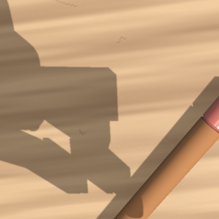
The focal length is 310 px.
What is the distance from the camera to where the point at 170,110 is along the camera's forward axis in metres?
0.109

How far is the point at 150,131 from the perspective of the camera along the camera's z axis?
112mm

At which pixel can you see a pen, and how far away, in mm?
[153,192], 109 mm

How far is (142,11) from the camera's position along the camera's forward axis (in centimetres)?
10.2

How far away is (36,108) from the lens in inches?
4.55

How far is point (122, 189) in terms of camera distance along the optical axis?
12.0cm

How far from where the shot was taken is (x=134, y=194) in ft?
0.395

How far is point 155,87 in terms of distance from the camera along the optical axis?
4.25 inches
